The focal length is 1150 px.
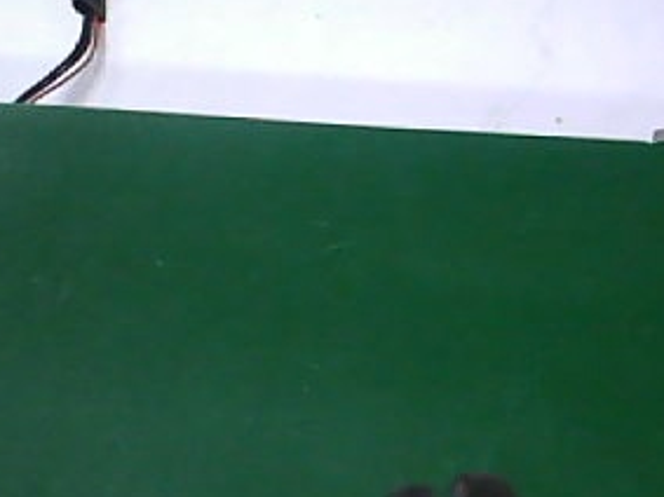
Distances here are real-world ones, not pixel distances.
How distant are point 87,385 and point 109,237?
0.046 meters

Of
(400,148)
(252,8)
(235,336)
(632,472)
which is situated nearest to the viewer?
(632,472)

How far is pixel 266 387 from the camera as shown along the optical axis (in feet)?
1.040

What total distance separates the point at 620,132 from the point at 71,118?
0.199m

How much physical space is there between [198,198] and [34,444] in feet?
0.277

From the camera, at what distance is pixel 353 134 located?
35.5 centimetres

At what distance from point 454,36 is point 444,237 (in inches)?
5.93

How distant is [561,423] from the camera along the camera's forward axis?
0.994ft

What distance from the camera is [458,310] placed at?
1.058ft

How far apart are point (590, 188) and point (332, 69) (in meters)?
0.152

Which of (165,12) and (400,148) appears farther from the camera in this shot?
(165,12)

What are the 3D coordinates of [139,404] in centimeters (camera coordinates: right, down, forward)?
(-5.1, 4.2, 31.8)

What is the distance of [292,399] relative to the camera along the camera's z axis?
31.5 centimetres

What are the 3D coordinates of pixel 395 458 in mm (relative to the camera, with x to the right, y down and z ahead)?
(17, 55, 303)

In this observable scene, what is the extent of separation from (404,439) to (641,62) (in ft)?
0.698

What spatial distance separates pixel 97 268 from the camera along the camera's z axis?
341 mm

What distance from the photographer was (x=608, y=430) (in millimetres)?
301

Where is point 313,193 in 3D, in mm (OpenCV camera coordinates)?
(-5, -16, 346)

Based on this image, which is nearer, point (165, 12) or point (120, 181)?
point (120, 181)

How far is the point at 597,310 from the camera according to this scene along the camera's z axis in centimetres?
31.8

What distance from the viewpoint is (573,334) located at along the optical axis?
316 mm

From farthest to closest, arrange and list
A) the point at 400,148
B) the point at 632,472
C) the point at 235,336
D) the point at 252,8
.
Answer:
the point at 252,8 > the point at 400,148 > the point at 235,336 > the point at 632,472

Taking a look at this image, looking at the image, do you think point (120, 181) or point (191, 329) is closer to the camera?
point (191, 329)
